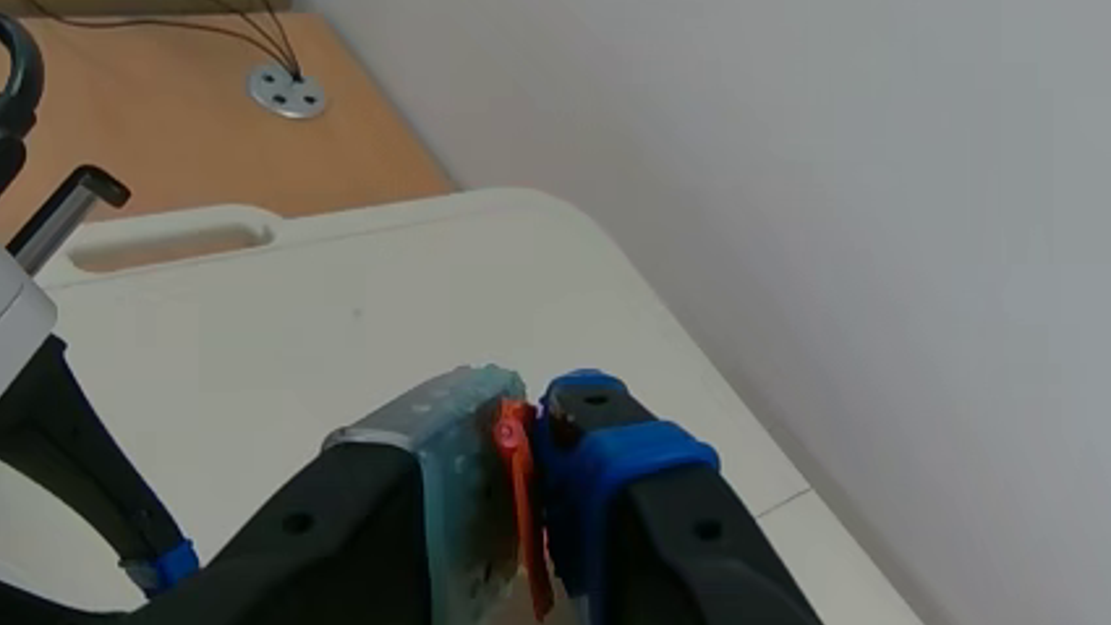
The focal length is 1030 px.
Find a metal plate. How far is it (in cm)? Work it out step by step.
Pixel: (278, 90)
Edge pixels: (249, 78), (325, 106)
Size in the image = sqrt((325 - 249)^2 + (106 - 78)^2) = 81 px
True size: about 7.2 cm
Distance from the camera = focal length * true size / size in the image = 1030 * 7.2 / 81 = 91.6 cm
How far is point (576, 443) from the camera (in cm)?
11.3
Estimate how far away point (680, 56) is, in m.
0.76
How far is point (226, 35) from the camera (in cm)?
96.0
